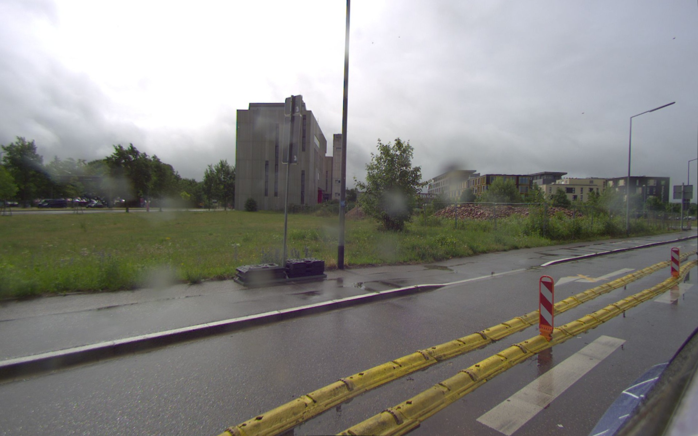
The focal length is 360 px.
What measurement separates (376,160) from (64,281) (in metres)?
16.8

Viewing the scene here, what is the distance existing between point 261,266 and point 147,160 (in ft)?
197

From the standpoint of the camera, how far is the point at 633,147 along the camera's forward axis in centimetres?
2557

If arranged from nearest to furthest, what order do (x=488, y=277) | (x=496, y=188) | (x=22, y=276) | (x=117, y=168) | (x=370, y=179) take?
(x=22, y=276)
(x=488, y=277)
(x=370, y=179)
(x=117, y=168)
(x=496, y=188)

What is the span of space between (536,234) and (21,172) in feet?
278

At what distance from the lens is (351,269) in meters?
8.61

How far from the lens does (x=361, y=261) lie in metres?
9.29

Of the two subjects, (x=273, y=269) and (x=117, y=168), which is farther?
(x=117, y=168)

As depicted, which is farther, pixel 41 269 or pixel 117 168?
pixel 117 168

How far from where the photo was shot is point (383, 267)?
9198 mm

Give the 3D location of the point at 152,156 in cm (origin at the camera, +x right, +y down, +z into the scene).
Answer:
(-3499, -1008, 6587)

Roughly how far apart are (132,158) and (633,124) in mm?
61686

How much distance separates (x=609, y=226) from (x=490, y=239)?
14.1 m

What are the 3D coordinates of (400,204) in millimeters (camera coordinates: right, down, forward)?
(3056, -477, 19515)

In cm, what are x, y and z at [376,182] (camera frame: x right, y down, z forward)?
(179, -168, 1992)

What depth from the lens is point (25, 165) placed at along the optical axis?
216ft

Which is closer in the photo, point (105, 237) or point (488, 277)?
point (488, 277)

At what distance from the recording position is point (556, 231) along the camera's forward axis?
18.9 meters

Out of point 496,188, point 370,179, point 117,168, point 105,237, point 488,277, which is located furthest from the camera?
point 496,188

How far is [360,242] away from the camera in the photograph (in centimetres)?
1261

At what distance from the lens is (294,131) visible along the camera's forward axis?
23.1 feet

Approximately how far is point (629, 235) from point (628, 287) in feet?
74.9

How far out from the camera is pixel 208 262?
27.4ft
